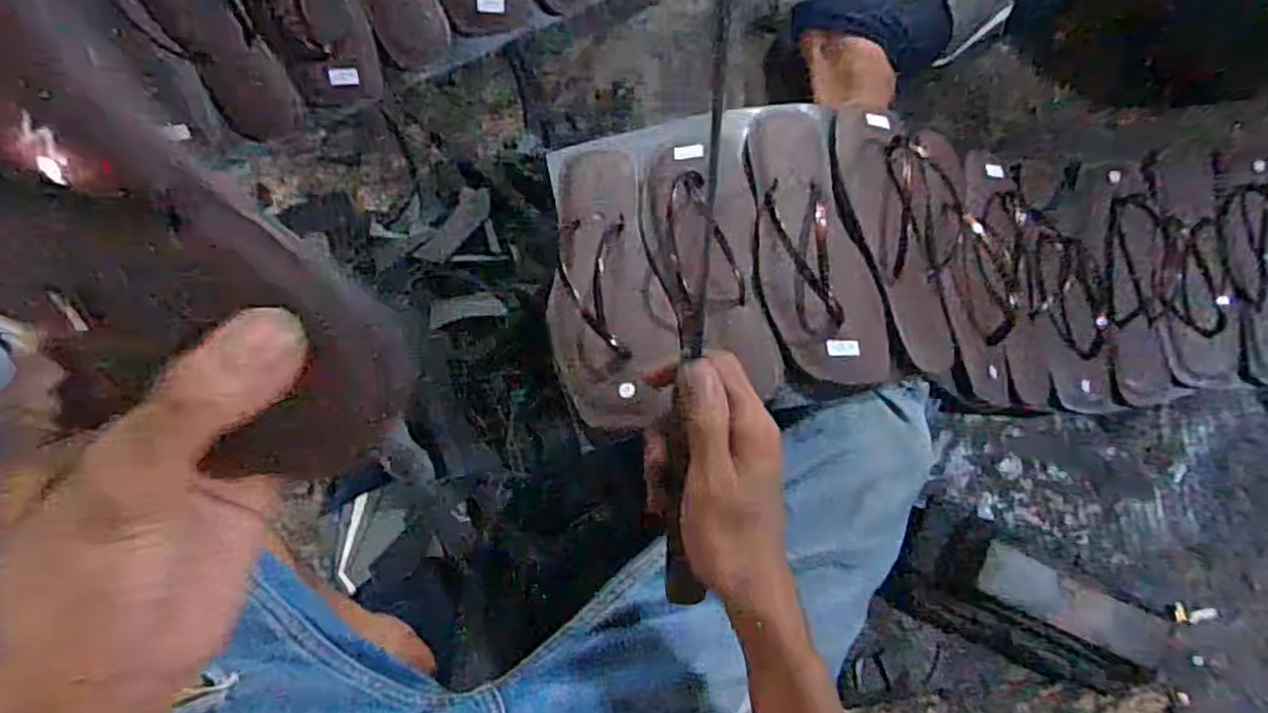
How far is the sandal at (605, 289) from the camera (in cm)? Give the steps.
Edge pixels: (585, 149), (628, 432)
True size ≈ 23.0 cm
Size in the image = √((628 - 585)² + (432 - 149)²) = 286 px
Focal length ≈ 720 px
Distance from the camera = focal length × true size / size in the image = 720 × 23.0 / 286 = 57.9 cm
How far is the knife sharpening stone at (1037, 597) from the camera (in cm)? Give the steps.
Edge pixels: (903, 544), (1158, 672)
True size ≈ 29.6 cm
Size in the image = √((1158 - 903)² + (672 - 544)²) = 285 px
Distance from the camera = focal length × true size / size in the image = 720 × 29.6 / 285 = 74.8 cm
